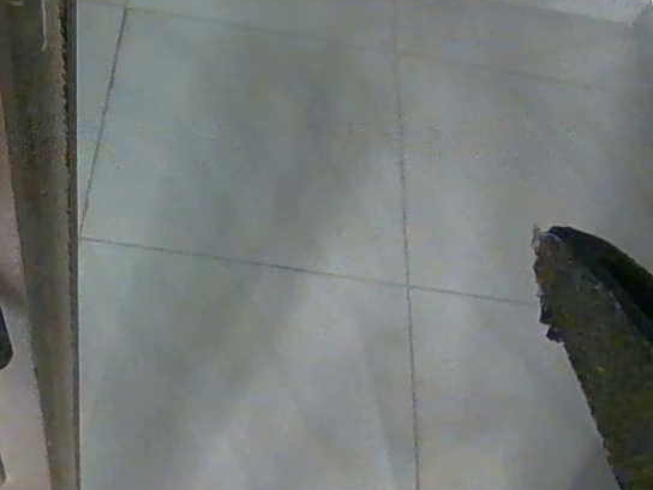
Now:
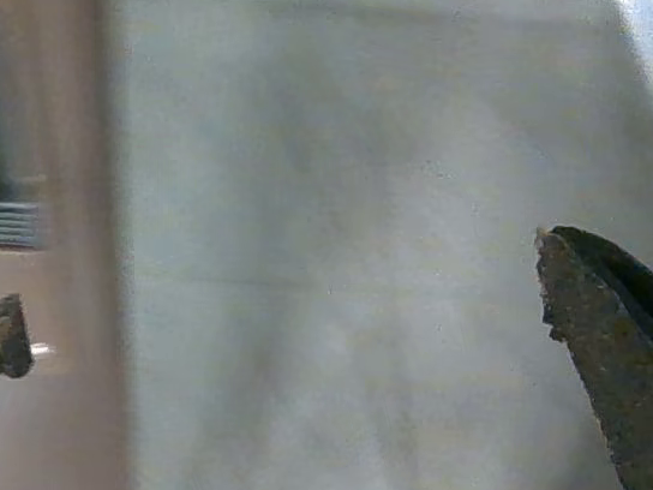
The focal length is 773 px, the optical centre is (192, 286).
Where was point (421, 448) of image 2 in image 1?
[424, 457]
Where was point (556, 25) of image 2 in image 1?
[587, 21]
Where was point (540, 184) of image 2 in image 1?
[560, 188]
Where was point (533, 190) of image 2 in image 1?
[553, 194]
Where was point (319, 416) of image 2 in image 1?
[323, 417]
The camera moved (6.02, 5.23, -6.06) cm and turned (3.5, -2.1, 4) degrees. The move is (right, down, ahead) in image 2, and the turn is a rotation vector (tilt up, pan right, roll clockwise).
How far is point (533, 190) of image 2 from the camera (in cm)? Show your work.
In image 1: (553, 194)
Lens distortion: small
Corrected for the turn = (553, 194) rotated by (-3.5, 2.1, -4) degrees = (580, 214)
Parallax in x = 580 - 533 = 47 px
Pixels from centre = 580 - 192 = 388 px
Depth = (focal length × move right - pixels from centre × move ahead) / parallax = (773 × 6.02 - 388 × (-6.06)) / 47 = (4653.46 - (-2351.28)) / 47 = 7004.74 / 47 = 149.0 cm
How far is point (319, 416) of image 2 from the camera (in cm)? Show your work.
In image 1: (323, 417)
Lens distortion: small
Corrected for the turn = (323, 417) rotated by (-3.5, 2.1, -4) degrees = (365, 457)
Parallax in x = 365 - 319 = 46 px
Pixels from centre = 365 - 192 = 173 px
Depth = (focal length × move right - pixels from centre × move ahead) / parallax = (773 × 6.02 - 173 × (-6.06)) / 46 = (4653.46 - (-1048.38)) / 46 = 5701.84 / 46 = 124.0 cm
